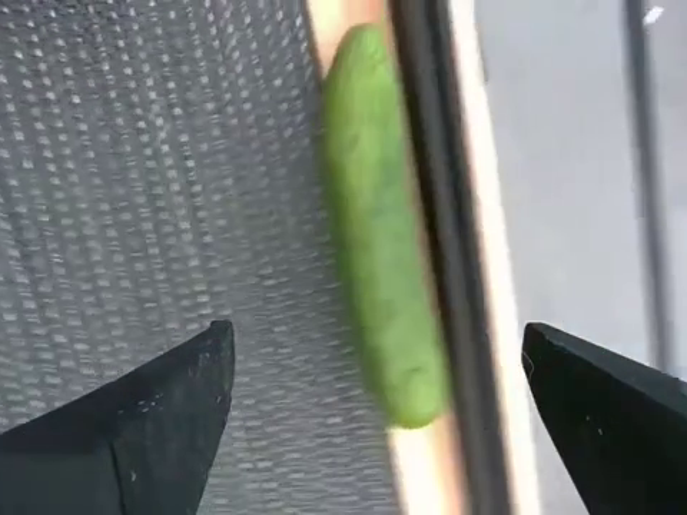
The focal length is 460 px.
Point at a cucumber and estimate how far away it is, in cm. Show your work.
Location: (369, 185)
Edges: (346, 36), (411, 427)
Span in the image = sqrt((411 - 346)^2 + (427 - 36)^2) = 396 px
Real span ≈ 16.6 cm
Distance from the camera = focal length * real span / span in the image = 460 * 16.6 / 396 = 19.3 cm
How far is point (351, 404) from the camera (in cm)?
22.9
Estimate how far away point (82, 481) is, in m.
0.050
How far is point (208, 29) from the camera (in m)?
0.196
